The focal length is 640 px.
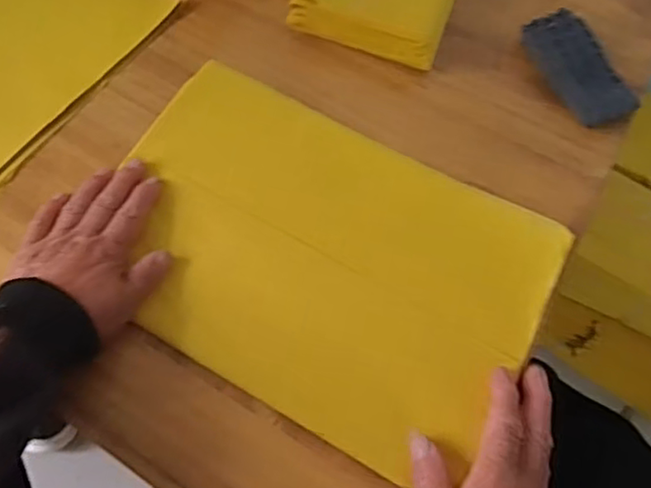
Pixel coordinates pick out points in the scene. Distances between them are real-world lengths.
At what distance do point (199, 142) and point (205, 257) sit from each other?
9.2cm

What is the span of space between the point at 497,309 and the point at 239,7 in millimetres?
341

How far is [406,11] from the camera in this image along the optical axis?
1.703 ft

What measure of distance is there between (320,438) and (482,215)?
18.8cm

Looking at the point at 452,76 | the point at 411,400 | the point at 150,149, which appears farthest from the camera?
the point at 452,76

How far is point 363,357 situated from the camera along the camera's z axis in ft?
1.45

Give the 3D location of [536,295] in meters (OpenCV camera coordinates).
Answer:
(0.145, 0.033, 0.463)

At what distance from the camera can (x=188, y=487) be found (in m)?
0.40

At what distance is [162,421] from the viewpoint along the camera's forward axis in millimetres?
415

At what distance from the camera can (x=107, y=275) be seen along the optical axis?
414 millimetres

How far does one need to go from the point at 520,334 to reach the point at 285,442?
6.82 inches

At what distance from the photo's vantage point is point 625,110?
1.710 feet

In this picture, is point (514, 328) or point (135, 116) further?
point (135, 116)

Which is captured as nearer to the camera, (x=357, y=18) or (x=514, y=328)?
(x=514, y=328)

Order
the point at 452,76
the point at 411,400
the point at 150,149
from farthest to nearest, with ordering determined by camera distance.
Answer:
the point at 452,76 > the point at 150,149 > the point at 411,400

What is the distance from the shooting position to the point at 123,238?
0.44 m

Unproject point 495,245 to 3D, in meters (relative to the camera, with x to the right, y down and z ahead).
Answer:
(0.118, -0.001, 0.461)

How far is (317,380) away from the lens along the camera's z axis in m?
0.44

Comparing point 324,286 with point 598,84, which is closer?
point 324,286

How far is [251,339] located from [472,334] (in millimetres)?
150

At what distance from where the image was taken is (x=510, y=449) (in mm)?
400

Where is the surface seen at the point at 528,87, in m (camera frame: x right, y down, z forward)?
(0.172, -0.134, 0.542)

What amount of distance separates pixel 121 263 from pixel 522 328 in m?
0.28
